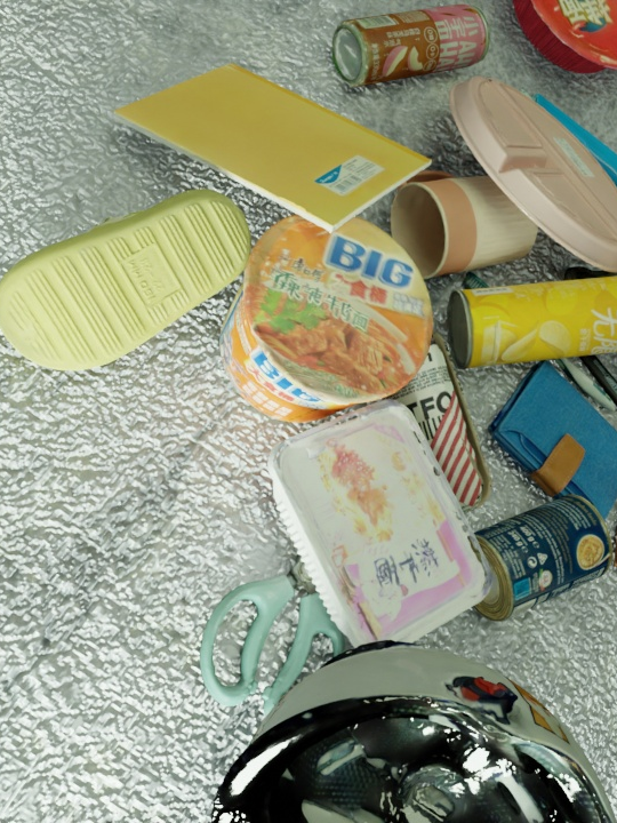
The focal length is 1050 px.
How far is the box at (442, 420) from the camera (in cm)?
87.3
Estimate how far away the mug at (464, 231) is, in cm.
93.3
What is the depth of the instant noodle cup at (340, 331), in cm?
80.8
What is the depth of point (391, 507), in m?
0.768
